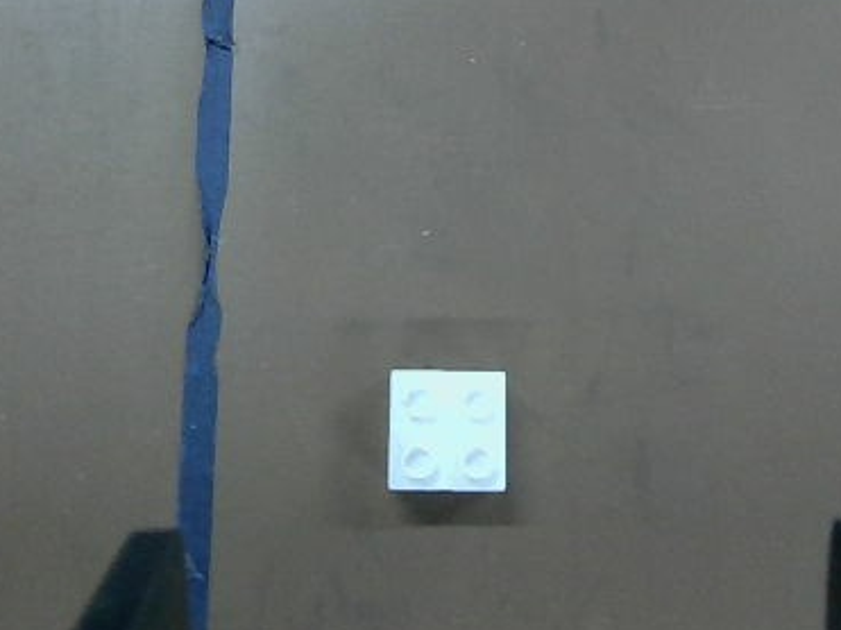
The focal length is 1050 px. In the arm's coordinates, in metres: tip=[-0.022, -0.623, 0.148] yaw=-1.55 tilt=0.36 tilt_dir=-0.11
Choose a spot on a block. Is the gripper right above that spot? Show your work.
Block: at (447, 415)
Spot straight below the gripper: (445, 499)
Offset right in the picture ≈ -0.001 m
Offset up in the picture ≈ 0.023 m
Picture right, in the arm's axes = (cos(yaw), sin(yaw)) = (cos(-1.55), sin(-1.55)) = (0.021, -1.000)
Picture up, in the arm's axes = (-sin(yaw), cos(yaw)) = (1.000, 0.021)
Move = offset right × picture right + offset up × picture up = -0.001 × (0.021, -1.000) + 0.023 × (1.000, 0.021) = (0.023, 0.001) m
Target = tip + move = (-0.022, -0.623) + (0.023, 0.001) = (0.001, -0.622) m
Length of the move = √(0.023² + 0.001²) = 0.023 m
Lined up (within 0.02 m)? 0.023 ≥ 0.02, so no
